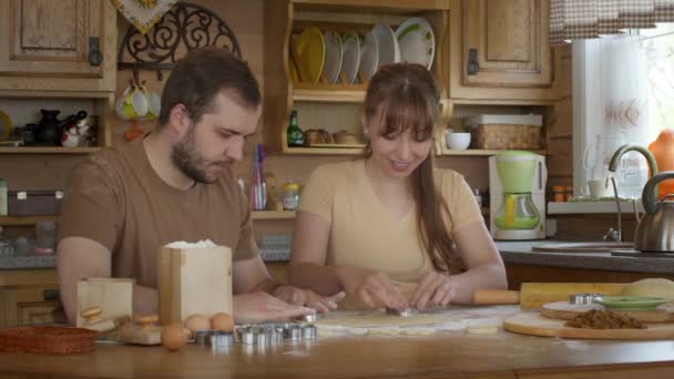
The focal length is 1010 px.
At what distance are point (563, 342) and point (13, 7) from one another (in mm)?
3040

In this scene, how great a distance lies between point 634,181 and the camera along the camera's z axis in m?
4.22

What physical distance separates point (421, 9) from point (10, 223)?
200 cm

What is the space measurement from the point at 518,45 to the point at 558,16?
0.33 meters

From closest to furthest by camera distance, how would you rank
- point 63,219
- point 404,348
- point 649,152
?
point 404,348
point 63,219
point 649,152

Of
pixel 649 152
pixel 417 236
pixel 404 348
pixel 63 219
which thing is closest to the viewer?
pixel 404 348

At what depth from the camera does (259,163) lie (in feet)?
14.8

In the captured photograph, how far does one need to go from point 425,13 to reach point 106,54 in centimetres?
147

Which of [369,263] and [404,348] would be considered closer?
[404,348]

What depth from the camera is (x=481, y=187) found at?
500 cm

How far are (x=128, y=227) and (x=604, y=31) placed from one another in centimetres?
261

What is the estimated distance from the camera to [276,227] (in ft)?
15.1

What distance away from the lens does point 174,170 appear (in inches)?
86.9

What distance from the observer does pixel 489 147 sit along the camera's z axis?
15.6 ft

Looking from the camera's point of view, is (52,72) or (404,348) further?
(52,72)

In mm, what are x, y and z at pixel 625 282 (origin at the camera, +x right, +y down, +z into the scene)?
(918, 294, 3223)

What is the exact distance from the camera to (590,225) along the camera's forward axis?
4.60 m

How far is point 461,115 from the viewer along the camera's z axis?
4.97m

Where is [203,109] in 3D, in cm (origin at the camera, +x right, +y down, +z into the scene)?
(-28, -17, 211)

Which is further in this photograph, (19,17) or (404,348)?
(19,17)

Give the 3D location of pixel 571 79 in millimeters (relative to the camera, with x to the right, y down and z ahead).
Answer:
(1096, -516, 4738)

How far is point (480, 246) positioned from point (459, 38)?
2.19m

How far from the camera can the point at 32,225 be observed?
14.1ft
